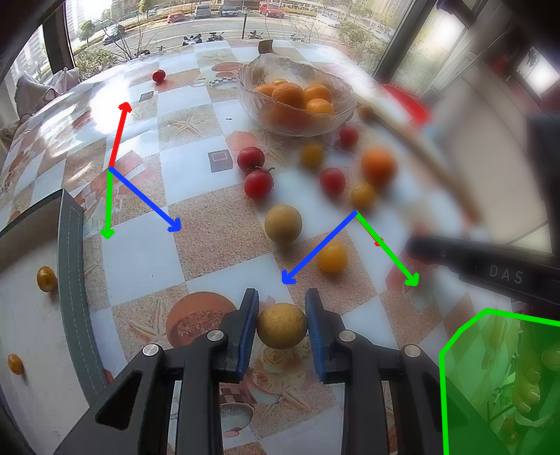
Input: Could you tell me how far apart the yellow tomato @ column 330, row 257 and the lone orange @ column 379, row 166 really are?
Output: 10.3 cm
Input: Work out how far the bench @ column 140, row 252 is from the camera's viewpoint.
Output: 13.7 cm
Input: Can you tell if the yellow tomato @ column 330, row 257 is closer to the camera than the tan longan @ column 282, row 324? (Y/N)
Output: N
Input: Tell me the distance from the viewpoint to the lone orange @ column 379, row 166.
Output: 17.9 cm
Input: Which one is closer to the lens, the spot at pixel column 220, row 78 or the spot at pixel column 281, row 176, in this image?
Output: the spot at pixel column 281, row 176
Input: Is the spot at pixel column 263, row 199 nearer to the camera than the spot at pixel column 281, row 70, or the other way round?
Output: the spot at pixel column 263, row 199
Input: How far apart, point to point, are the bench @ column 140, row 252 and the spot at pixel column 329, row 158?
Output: 19.2 cm
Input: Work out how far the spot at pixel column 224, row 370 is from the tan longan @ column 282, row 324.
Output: 4.4 cm
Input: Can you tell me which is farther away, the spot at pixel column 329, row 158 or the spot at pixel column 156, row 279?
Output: the spot at pixel column 329, row 158
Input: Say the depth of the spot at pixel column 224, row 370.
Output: 6.3 cm
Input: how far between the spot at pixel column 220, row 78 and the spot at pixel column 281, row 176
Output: 19.6 cm
